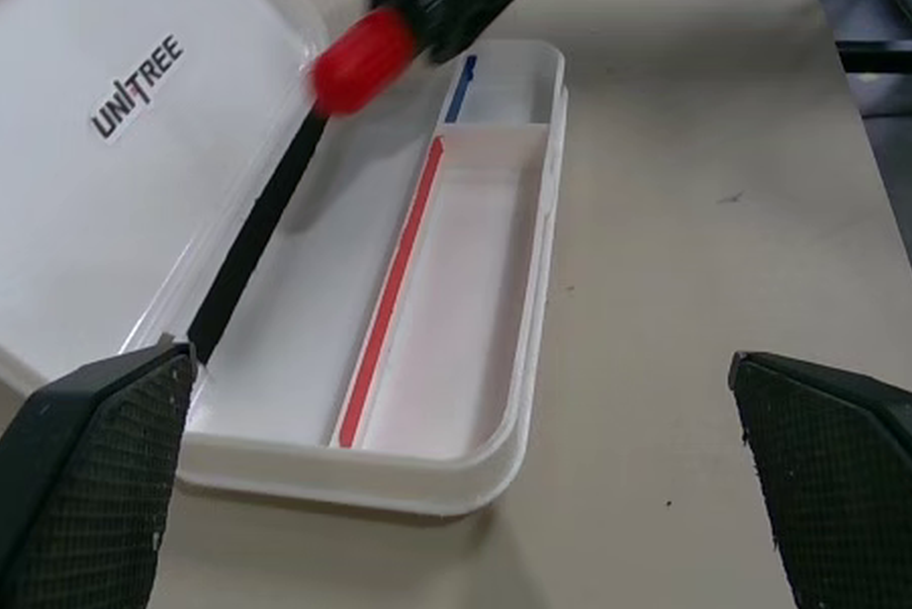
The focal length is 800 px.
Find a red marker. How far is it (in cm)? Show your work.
Position in the image: (375, 51)
Edges: (318, 101), (407, 24)
Apparent size = √((407 − 318)² + (101 − 24)²) = 118 px
True size ≈ 3.5 cm
Depth = focal length × true size / apparent size = 800 × 3.5 / 118 = 23.7 cm
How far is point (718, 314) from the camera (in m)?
0.22
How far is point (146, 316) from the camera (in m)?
0.21
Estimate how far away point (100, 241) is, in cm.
20.4
